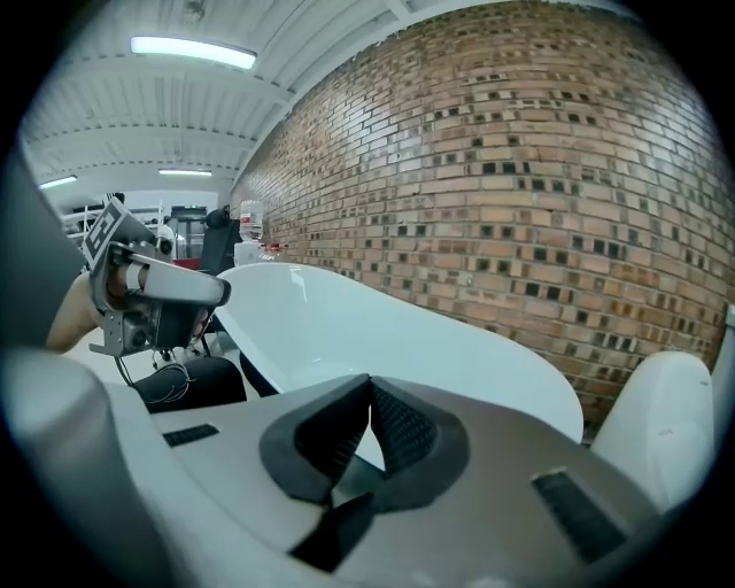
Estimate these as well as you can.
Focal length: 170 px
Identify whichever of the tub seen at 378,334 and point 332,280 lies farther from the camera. The more distant is point 332,280.
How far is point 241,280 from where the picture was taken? I'd estimate 69.7 cm.
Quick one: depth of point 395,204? Roughly 74.3 cm.
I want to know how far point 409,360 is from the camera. That's 68.8 cm.
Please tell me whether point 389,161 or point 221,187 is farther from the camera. Probably point 221,187.
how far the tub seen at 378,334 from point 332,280 Somewhere around 39.3 cm.
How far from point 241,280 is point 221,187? About 506.2 cm.
